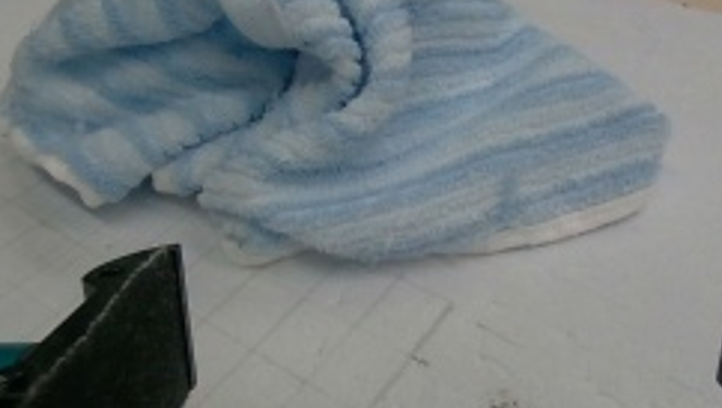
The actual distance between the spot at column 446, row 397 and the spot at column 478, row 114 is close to 10.2 cm.
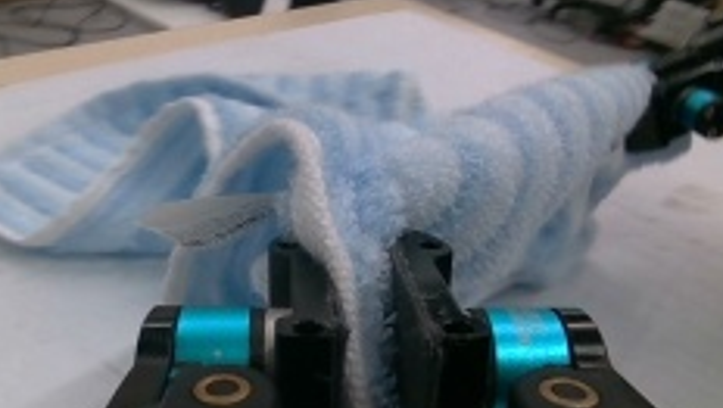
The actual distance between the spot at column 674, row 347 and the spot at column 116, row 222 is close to 22.5 cm.
